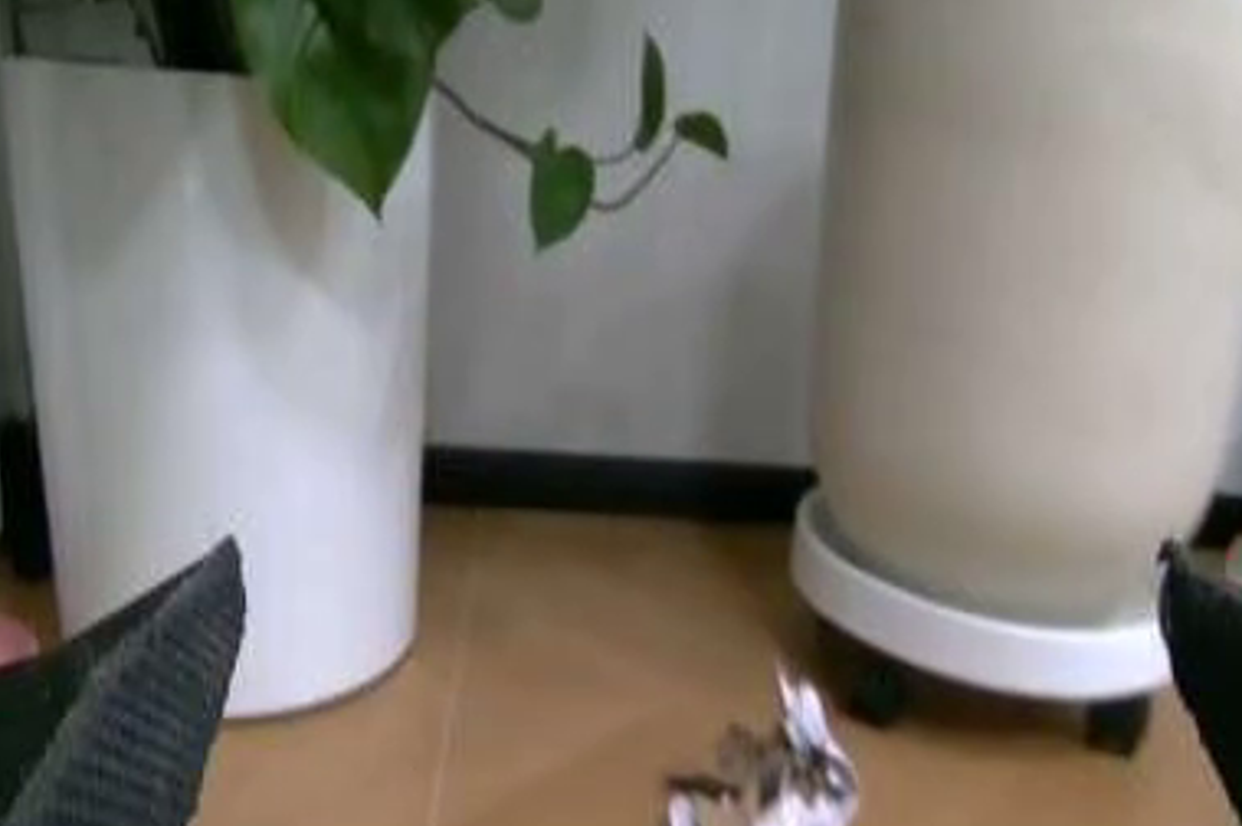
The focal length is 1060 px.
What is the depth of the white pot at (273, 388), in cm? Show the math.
Real span ≈ 33.4 cm
Endpoints: (37, 388), (421, 388)
Span in the image = 421 − 37 = 384 px
Distance = focal length × real span ÷ span in the image = 1060 × 33.4 ÷ 384 = 92.2 cm
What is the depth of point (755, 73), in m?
1.327
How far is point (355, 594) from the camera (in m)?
0.984
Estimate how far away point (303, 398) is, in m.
0.902
